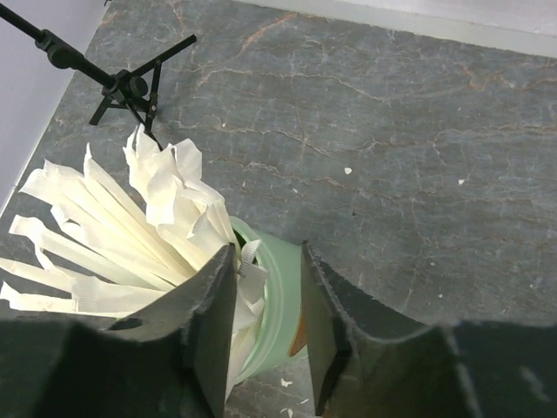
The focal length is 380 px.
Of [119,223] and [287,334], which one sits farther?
[287,334]

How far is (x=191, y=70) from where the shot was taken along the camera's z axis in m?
0.472

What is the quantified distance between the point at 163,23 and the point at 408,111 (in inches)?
14.33

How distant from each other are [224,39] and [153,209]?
37.9 cm

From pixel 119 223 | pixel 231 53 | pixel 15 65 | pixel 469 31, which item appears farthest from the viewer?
pixel 15 65

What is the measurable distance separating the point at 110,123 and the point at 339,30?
324mm

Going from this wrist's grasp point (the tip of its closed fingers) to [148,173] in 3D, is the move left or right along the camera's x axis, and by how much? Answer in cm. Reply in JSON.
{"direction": "left", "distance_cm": 5.0}

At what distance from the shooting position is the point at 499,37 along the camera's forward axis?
1.101 feet

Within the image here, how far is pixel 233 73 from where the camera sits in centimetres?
44.4

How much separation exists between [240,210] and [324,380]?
0.308 m

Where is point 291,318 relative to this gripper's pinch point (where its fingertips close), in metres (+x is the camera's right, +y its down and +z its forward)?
(0.012, 0.049, 0.079)

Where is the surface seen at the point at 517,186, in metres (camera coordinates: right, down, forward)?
(0.192, -0.018, 0.303)

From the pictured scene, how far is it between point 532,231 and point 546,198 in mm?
28

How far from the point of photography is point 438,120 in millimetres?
339

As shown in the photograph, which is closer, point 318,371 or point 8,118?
point 318,371

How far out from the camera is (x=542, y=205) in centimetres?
29.3

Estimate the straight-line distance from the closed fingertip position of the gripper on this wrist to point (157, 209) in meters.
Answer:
0.046

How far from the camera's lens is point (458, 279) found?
0.304 m

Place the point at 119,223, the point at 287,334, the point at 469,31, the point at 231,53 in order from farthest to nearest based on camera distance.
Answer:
the point at 231,53, the point at 469,31, the point at 287,334, the point at 119,223

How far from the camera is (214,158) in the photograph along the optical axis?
42.7cm

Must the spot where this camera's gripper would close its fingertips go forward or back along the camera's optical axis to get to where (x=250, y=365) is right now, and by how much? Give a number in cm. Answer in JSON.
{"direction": "forward", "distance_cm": 4.9}

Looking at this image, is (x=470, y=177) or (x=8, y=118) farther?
(x=8, y=118)

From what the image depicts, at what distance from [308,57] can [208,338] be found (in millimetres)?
376

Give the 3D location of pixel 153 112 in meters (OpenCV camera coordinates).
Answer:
(-0.157, -0.121, 0.469)

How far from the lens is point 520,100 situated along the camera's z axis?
1.039 feet

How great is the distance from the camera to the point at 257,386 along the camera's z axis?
0.348 meters

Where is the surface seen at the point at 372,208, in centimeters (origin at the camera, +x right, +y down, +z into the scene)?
(8.6, 0.0, 34.4)
